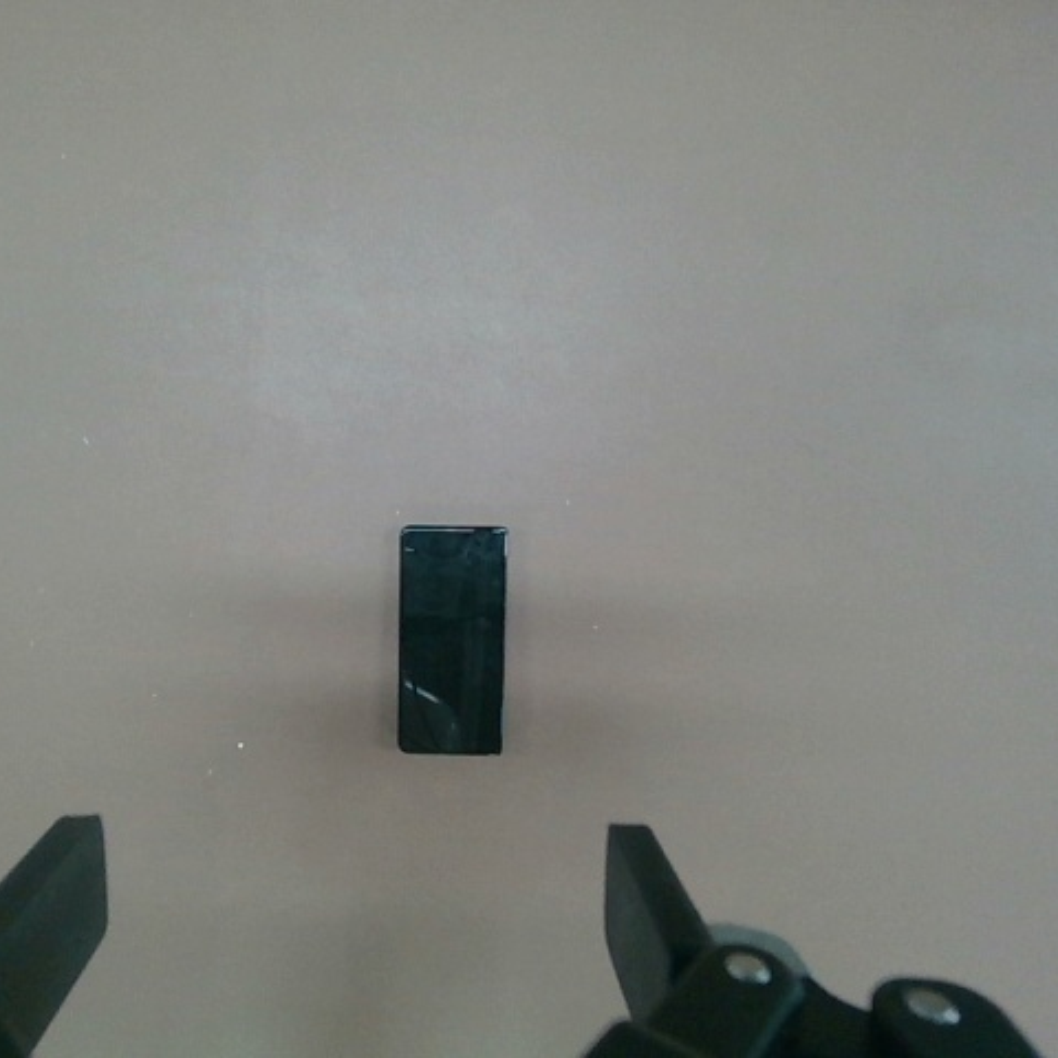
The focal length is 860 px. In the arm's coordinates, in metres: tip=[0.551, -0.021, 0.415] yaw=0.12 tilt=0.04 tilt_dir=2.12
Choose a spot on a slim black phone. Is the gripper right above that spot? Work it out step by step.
Slim black phone: at (450, 563)
Going straight down, the gripper lands at: (408, 572)
Gap right in the image: about 0.028 m
Gap up in the image: about 0.006 m
Image right, in the arm's axes = (cos(yaw), sin(yaw)) = (cos(0.12), sin(0.12)) = (0.993, 0.120)
Image up, in the arm's axes = (-sin(yaw), cos(yaw)) = (-0.120, 0.993)
Move = gap right * image right + gap up * image up = 0.028 * (0.993, 0.120) + 0.006 * (-0.120, 0.993) = (0.027, 0.009) m
Goal = tip + move = (0.551, -0.021) + (0.027, 0.009) = (0.578, -0.012) m
Distance to move = sqrt(0.027^2 + 0.009^2) = 0.028 m
Lined up (within 0.02 m)? 0.028 >= 0.02, so no
